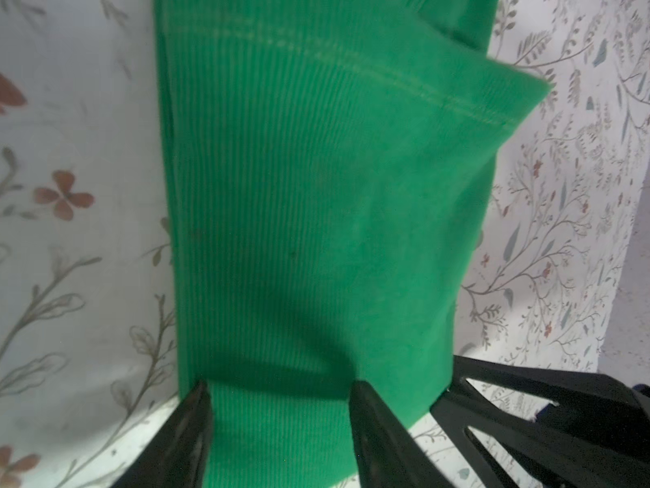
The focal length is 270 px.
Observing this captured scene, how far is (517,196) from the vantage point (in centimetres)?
23.0

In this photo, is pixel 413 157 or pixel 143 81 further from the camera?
pixel 413 157

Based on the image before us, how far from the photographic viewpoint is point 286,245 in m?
0.10

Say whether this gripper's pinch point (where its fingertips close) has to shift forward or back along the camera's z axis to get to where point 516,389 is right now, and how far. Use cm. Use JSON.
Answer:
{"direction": "forward", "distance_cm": 6.6}

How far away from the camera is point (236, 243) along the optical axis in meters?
0.09

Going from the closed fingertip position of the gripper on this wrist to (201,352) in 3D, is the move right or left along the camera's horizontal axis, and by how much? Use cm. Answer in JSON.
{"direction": "left", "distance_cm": 2.8}

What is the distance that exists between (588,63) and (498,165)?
5.82 inches

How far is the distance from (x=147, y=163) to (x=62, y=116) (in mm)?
22

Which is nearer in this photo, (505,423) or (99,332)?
(99,332)

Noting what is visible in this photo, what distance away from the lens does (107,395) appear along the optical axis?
79 mm

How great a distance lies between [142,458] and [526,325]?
32.8cm

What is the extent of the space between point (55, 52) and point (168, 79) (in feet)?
0.09

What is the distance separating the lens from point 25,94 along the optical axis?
5.7 centimetres

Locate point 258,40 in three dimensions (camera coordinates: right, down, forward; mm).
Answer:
(-19, -54, 75)

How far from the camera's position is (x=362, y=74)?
8.5 cm

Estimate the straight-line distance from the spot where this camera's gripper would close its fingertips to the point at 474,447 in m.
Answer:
0.11

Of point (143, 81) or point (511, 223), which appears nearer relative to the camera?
point (143, 81)

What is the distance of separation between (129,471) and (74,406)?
3.9 cm

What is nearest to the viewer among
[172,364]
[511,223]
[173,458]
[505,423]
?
[173,458]

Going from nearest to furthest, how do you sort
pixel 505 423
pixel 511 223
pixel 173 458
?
1. pixel 173 458
2. pixel 505 423
3. pixel 511 223

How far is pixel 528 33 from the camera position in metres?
0.20

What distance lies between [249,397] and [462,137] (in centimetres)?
14.0

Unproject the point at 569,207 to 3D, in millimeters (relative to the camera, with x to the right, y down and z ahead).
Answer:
(230, -33, 300)

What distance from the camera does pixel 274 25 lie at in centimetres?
7.4

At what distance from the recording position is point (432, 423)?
0.21 m

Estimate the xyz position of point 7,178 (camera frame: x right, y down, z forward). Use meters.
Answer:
(-0.080, -0.015, 0.057)

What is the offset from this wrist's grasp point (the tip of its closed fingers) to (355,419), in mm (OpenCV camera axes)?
(24, 1, -5)
